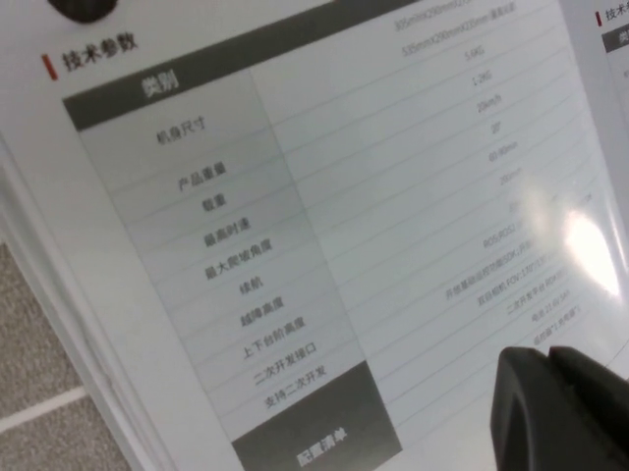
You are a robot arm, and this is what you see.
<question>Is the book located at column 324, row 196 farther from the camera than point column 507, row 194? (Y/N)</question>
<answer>N.</answer>
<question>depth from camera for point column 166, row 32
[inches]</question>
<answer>5.8</answer>
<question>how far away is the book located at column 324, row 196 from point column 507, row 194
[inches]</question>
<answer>2.7</answer>
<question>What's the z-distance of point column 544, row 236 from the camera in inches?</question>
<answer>8.1</answer>
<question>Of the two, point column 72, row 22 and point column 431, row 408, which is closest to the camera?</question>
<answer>point column 72, row 22</answer>
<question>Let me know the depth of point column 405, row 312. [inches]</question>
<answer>7.1</answer>
